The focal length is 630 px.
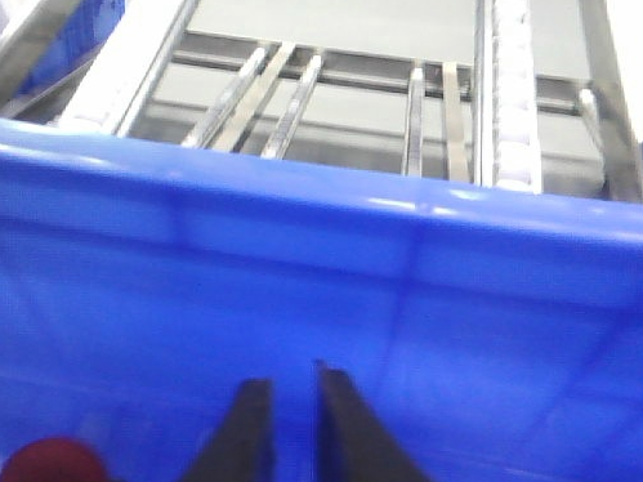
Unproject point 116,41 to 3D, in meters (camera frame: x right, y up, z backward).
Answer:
(-0.160, 0.155, -0.491)

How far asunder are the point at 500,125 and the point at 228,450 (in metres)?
0.424

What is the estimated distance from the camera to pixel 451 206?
0.163 m

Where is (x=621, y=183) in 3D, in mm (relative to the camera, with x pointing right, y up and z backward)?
(196, 37, -428)

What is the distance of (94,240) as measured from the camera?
0.189 meters

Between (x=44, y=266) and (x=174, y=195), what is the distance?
6.9 centimetres

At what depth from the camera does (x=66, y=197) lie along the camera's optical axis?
17.5 centimetres

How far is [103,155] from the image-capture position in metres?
0.168

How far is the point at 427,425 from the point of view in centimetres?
24.6

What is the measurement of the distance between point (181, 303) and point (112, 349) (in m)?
0.058

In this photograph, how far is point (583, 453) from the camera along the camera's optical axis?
0.244 meters

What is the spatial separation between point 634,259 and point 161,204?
0.121m

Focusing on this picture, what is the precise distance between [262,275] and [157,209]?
3.7 cm

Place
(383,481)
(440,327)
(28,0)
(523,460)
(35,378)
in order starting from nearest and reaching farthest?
(383,481)
(440,327)
(523,460)
(35,378)
(28,0)

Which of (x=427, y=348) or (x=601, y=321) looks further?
(x=427, y=348)

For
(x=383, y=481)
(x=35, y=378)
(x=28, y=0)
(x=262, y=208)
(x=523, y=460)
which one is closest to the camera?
(x=383, y=481)

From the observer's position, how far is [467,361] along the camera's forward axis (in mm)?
205

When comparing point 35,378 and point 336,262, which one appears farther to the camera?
point 35,378

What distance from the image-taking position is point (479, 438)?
24.9cm

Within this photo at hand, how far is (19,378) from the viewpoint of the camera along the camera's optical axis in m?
0.285

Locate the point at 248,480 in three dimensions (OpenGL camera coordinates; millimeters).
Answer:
(-9, -30, -79)

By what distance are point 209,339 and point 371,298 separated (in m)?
0.069

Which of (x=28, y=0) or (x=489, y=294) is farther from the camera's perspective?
(x=28, y=0)
